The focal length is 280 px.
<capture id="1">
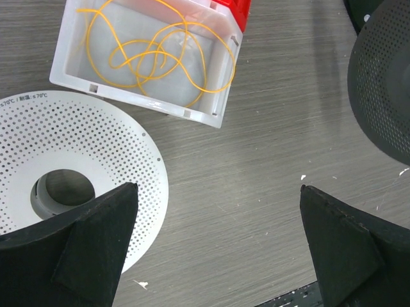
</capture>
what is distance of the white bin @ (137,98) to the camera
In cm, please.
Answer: About 26.7 centimetres
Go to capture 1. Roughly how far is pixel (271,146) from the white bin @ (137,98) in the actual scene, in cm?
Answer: About 22.0 centimetres
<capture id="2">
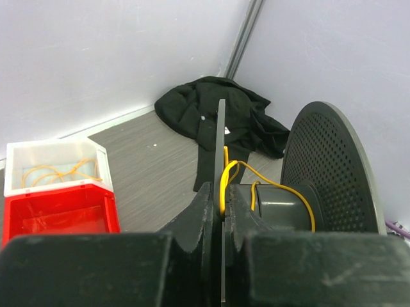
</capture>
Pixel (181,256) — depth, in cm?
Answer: About 4.1 centimetres
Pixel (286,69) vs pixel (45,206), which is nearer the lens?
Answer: Pixel (45,206)
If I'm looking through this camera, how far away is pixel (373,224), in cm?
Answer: About 10.5 centimetres
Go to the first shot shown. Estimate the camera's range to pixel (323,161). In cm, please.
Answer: About 44.0 centimetres
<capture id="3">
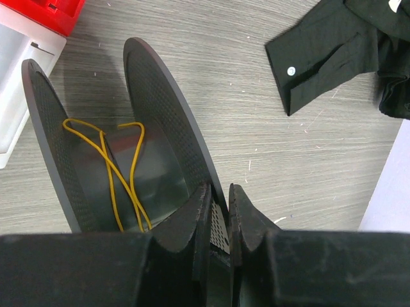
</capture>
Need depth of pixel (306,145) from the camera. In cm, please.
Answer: About 44.4 centimetres
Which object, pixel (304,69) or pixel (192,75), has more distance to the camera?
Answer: Pixel (304,69)
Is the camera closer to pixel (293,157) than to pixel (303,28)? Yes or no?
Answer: No
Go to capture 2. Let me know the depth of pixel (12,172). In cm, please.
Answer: About 53.6 centimetres
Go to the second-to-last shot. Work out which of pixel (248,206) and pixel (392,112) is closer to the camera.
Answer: Pixel (248,206)
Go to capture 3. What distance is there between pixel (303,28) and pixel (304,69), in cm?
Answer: About 5.4 centimetres
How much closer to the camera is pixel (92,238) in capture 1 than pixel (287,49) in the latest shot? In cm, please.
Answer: 25.0 centimetres
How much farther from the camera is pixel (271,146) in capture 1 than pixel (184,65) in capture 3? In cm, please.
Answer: 10.2 centimetres
